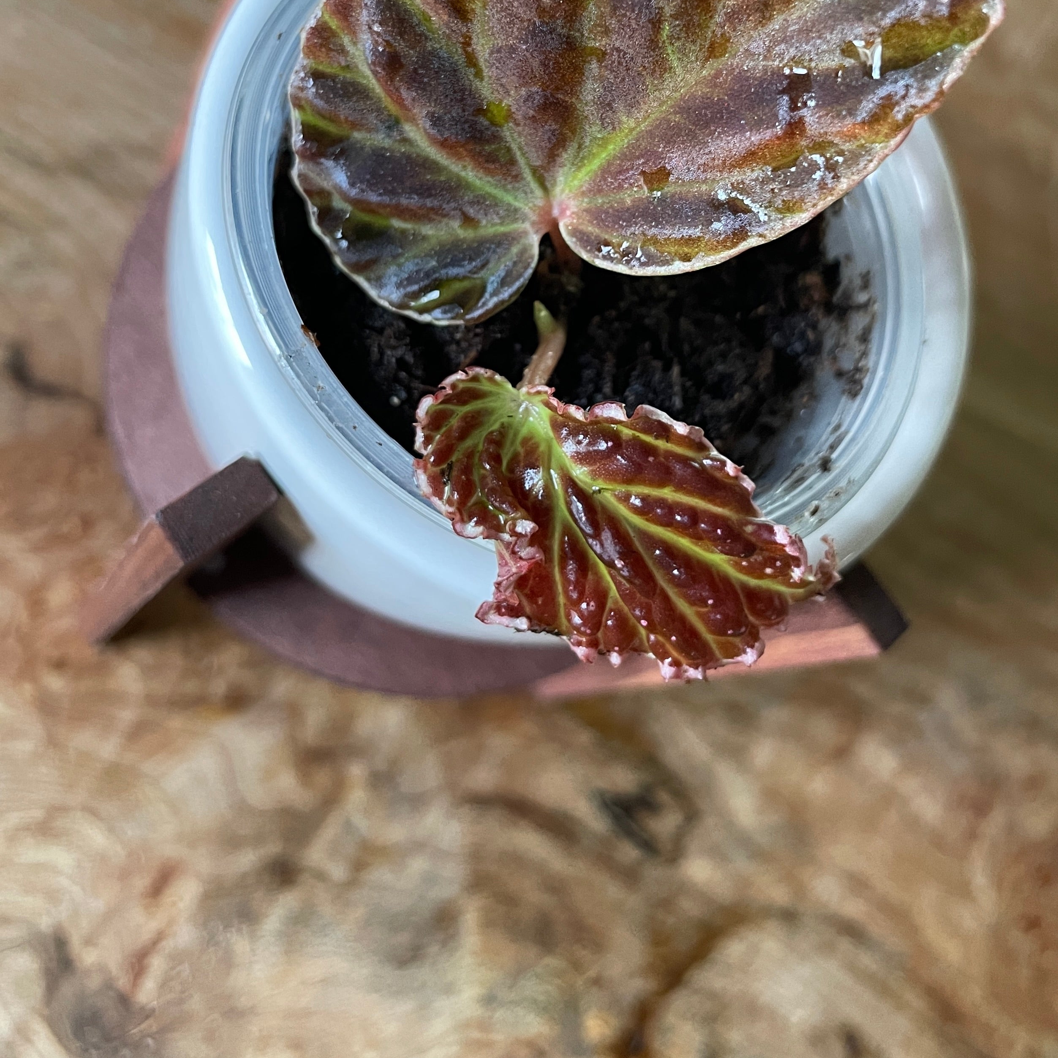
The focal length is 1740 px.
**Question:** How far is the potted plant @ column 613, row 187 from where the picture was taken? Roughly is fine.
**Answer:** 0.18 m

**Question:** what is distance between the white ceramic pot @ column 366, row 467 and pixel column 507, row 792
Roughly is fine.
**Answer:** 0.09 m

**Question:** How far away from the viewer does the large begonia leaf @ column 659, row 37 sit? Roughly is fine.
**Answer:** 0.17 m

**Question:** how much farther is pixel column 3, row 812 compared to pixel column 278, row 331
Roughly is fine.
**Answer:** 0.05 m

